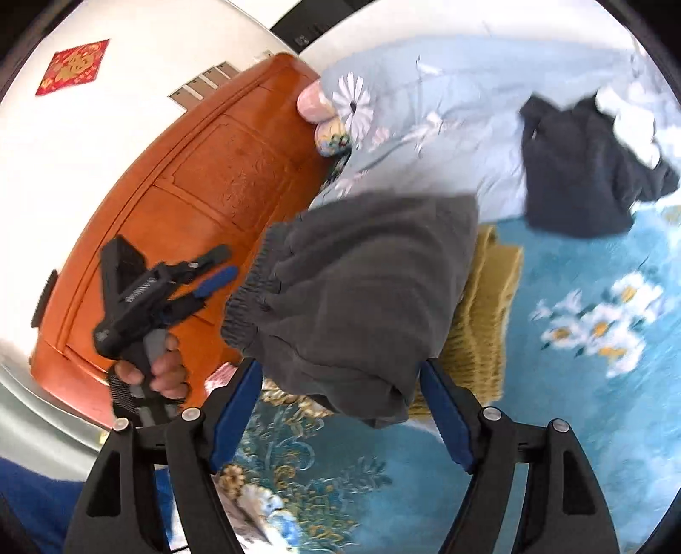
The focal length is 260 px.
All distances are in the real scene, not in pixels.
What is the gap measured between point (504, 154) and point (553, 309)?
29.6cm

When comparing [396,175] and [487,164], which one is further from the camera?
[396,175]

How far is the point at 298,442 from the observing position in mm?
451

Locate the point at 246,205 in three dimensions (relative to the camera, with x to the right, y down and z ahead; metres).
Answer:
(-0.307, -0.287, 0.793)

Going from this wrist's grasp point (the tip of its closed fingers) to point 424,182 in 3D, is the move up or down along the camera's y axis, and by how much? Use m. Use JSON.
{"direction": "up", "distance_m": 0.243}

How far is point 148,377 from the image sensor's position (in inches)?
6.97

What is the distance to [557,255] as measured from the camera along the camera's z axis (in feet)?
0.983

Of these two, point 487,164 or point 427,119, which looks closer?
point 487,164

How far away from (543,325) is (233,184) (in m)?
0.891

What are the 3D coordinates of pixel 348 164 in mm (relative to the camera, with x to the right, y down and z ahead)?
(29, -415, 775)

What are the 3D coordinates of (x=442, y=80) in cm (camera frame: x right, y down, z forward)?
(29.0, -60.1, 51.4)

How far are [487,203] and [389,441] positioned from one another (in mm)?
435

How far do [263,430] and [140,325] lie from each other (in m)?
0.459

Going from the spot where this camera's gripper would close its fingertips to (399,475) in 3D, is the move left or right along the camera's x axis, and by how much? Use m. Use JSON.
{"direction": "right", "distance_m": 0.084}

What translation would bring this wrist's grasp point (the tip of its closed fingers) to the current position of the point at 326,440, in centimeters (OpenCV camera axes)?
(-2.5, 22.8, 28.7)

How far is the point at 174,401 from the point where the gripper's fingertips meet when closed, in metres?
0.190

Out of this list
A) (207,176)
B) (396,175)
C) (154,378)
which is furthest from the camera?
(207,176)

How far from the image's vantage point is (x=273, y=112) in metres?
0.848

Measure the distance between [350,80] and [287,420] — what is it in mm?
1034

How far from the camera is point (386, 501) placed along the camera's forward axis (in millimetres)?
285

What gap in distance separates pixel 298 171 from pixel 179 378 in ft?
3.004

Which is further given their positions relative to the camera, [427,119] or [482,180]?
[427,119]

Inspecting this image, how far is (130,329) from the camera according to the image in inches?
6.42

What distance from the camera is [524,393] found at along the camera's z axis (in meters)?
0.254

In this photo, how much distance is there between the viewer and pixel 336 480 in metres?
0.354

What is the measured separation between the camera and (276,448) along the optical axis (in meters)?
0.473

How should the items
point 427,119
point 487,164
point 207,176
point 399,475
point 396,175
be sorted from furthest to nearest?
point 207,176 → point 427,119 → point 396,175 → point 487,164 → point 399,475
